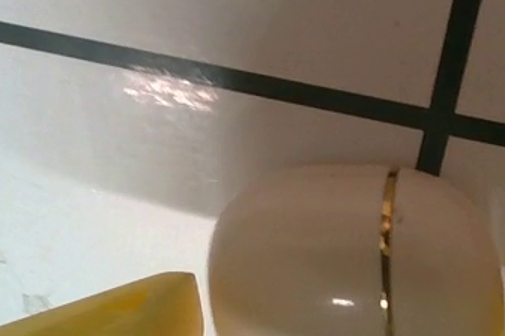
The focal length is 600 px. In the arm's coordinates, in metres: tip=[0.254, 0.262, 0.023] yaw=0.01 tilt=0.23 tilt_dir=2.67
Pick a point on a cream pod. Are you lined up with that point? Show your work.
Cream pod: pixel (340, 240)
Spot straight below the gripper: (352, 299)
Error right in the image ≈ -0.001 m
Error up in the image ≈ 0.016 m
Image right, in the arm's axes = (cos(yaw), sin(yaw)) = (cos(0.01), sin(0.01)) = (1.000, 0.010)
Image up, in the arm's axes = (-sin(yaw), cos(yaw)) = (-0.010, 1.000)
Move = error right * image right + error up * image up = -0.001 * (1.000, 0.010) + 0.016 * (-0.010, 1.000) = (-0.001, 0.016) m
Target = tip + move = (0.254, 0.262) + (-0.001, 0.016) = (0.253, 0.278) m
Distance to move = sqrt((-0.001)^2 + 0.016^2) = 0.016 m
Lined up (within 0.02 m)? 0.016 < 0.02, so yes
